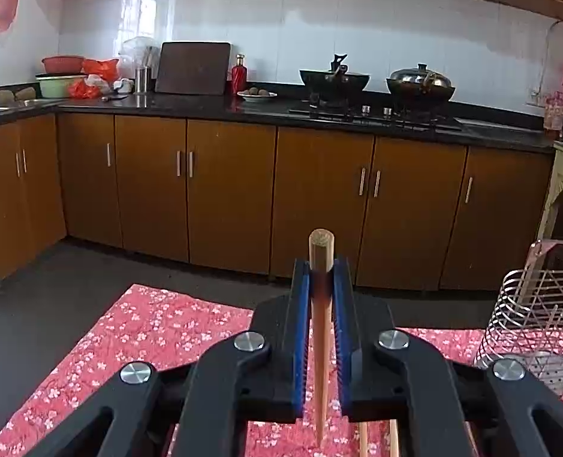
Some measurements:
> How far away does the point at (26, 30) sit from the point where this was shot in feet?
5.4 ft
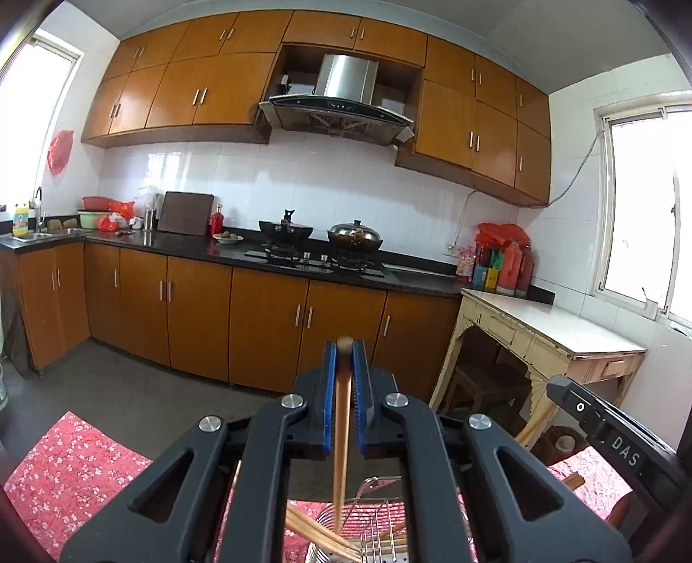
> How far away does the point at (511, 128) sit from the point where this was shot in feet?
4.4 ft
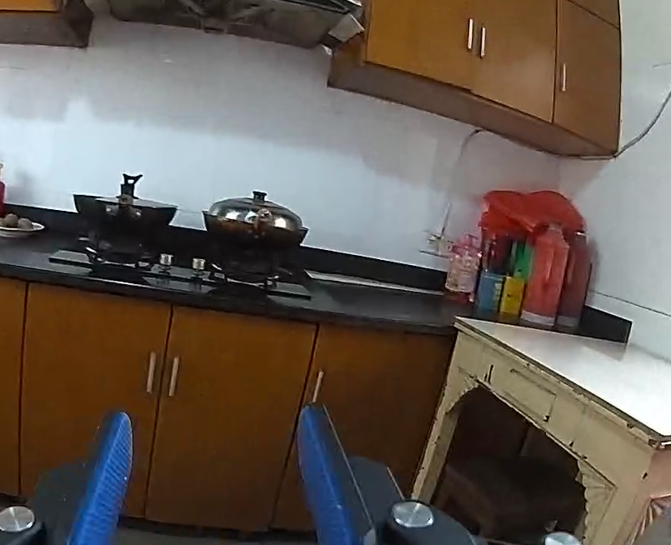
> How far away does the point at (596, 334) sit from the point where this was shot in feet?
5.9 ft
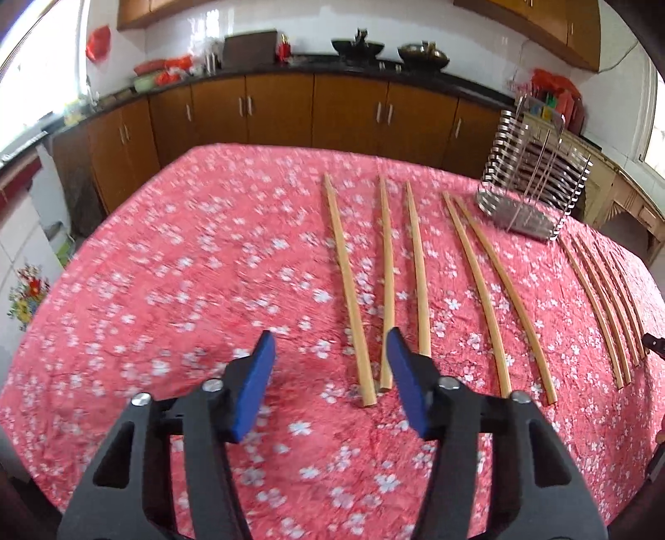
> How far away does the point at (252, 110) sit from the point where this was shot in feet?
3.9 ft
